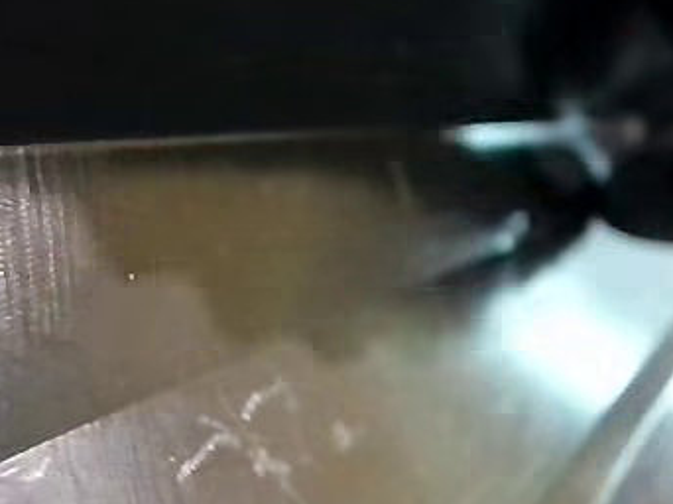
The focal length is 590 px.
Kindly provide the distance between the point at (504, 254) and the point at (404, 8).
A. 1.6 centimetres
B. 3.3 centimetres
B

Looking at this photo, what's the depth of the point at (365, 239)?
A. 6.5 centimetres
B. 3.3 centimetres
A

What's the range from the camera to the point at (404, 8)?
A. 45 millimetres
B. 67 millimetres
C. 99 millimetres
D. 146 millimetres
B

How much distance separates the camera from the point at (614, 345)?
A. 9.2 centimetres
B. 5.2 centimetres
A

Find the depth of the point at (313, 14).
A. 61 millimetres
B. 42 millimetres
A

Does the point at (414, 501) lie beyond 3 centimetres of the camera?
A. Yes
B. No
A

